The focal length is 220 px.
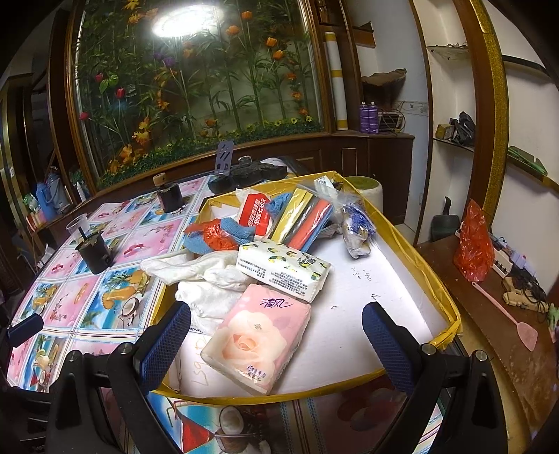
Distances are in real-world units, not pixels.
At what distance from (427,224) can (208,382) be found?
138.6 centimetres

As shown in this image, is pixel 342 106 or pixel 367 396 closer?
pixel 367 396

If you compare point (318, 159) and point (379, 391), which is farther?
point (318, 159)

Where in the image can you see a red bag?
(473, 244)

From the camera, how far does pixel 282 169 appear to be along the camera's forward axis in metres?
0.51

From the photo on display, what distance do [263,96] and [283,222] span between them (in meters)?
1.34

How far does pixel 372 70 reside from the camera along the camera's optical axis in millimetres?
1162

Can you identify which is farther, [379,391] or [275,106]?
[275,106]

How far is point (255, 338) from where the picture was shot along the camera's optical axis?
0.14 m

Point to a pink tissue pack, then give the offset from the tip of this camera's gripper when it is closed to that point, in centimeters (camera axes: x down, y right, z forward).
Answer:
(258, 335), offset (3.0, -1.3, 1.1)

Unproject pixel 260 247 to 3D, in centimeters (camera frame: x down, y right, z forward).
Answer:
(0.5, -1.4, 18.8)

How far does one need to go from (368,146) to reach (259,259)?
53.03 inches

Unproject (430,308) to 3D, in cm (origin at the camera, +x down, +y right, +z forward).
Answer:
(5.4, 12.4, 13.3)

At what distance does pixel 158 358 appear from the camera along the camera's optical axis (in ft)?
0.22

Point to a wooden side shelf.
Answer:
(489, 314)

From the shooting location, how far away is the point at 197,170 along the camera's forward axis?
50.09 inches

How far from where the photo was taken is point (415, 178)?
131.6 centimetres

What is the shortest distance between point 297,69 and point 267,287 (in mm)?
1517

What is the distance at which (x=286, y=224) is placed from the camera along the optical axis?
23.8 cm

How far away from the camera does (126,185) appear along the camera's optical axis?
1.21 metres

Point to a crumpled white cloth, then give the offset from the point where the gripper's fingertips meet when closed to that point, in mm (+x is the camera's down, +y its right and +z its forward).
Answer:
[206,276], offset (-7, -59, 42)

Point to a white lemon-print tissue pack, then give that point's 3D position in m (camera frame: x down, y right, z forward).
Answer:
[283, 268], at (0.022, 0.005, 0.168)
